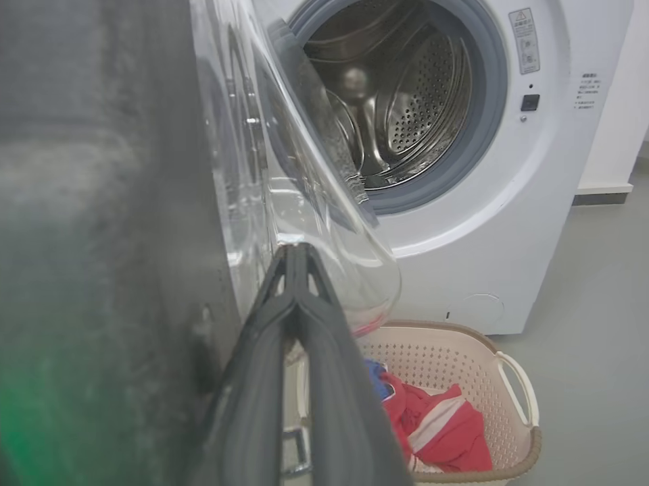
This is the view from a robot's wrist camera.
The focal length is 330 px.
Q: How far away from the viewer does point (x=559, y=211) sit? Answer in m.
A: 0.548 meters or so.
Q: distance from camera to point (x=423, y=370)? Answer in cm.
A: 61.0 centimeters from the camera.
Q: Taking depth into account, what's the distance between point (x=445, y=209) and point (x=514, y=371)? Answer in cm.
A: roughly 25.9 centimeters
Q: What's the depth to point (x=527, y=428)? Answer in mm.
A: About 426 millimeters from the camera.
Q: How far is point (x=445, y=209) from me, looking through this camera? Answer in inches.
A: 22.2 inches from the camera.
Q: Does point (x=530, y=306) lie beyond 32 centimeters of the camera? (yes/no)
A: yes
